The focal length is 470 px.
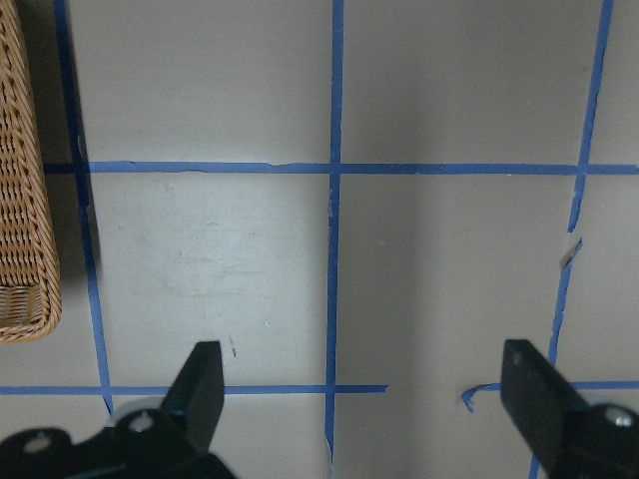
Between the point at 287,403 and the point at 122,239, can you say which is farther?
the point at 287,403

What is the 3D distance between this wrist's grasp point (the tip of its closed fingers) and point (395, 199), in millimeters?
306

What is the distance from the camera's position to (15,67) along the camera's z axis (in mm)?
348

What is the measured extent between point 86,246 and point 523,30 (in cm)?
45.3

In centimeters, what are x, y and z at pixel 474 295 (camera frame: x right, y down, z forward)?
(15.1, 6.0, 48.0)

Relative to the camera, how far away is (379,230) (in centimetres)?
45.8

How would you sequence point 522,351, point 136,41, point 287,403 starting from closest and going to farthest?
1. point 522,351
2. point 136,41
3. point 287,403

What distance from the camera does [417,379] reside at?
50.3cm

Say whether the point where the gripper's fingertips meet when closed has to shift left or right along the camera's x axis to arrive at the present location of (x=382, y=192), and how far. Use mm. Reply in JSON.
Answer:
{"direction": "right", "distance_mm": 42}

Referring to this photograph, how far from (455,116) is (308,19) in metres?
0.16

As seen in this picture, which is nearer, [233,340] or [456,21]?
[456,21]

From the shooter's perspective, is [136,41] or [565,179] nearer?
[136,41]

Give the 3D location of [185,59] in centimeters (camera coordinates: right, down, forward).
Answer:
(-12.5, -15.7, 41.1)

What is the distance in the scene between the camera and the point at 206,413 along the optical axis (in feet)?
0.41

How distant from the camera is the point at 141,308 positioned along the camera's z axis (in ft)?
1.54

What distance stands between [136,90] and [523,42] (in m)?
0.35

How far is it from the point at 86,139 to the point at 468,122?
1.154 ft

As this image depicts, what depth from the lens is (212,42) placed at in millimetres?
408

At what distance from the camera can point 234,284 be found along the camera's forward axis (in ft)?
1.53

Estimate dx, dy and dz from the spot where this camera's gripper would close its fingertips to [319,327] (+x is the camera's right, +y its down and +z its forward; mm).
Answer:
(-19, 54, 324)

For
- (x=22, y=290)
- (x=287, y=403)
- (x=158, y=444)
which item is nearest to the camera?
(x=158, y=444)

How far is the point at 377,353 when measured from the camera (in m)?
0.49

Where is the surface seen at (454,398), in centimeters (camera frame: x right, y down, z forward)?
(13.9, 17.6, 51.1)

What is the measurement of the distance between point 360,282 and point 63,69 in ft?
1.10

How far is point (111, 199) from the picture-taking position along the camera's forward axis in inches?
17.34

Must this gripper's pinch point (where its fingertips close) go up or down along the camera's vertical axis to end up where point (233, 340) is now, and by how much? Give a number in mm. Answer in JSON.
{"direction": "down", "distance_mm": 68}

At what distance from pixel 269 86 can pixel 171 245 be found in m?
0.18
